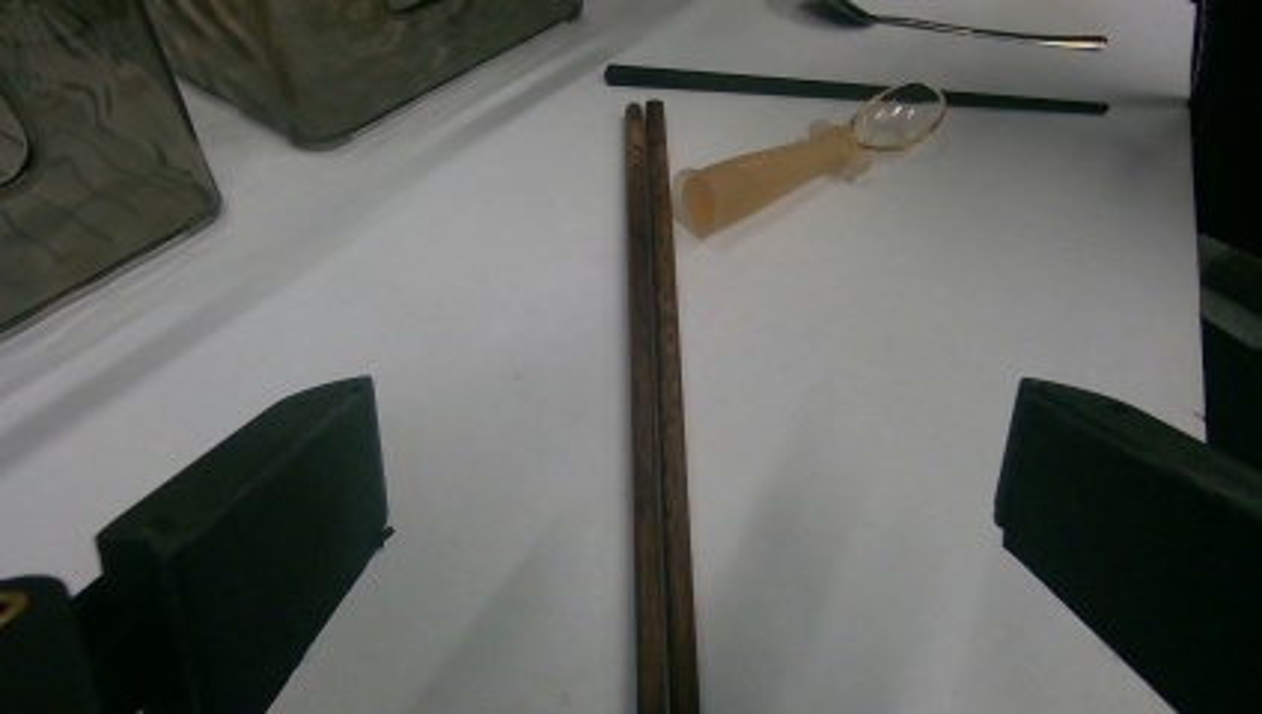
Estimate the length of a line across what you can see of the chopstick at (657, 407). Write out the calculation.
Actual size ≈ 1.2 cm
Opposite edges: (633, 408), (683, 407)
Apparent size = √((683 - 633)² + (408 - 407)²) = 50 px
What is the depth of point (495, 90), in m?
0.238
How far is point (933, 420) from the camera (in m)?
0.167
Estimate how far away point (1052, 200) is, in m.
0.245
